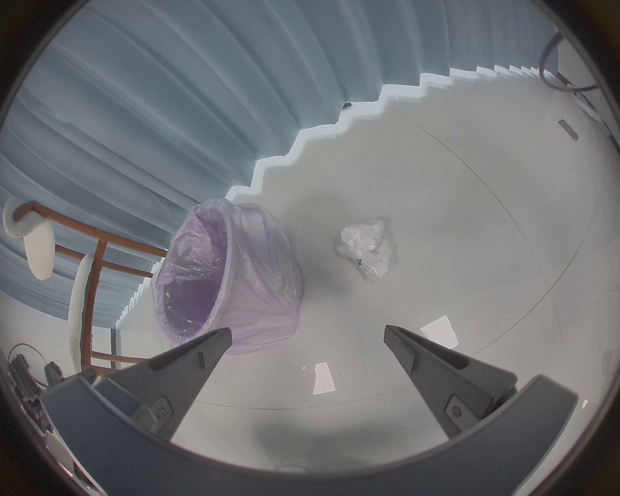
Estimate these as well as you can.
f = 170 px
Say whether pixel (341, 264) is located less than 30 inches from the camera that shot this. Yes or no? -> Yes.
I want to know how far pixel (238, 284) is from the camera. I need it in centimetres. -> 18.3
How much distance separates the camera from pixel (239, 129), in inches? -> 18.8
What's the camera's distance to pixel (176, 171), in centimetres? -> 45.7
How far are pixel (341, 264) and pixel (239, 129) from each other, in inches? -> 21.9
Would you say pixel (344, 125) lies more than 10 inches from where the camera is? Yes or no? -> Yes.
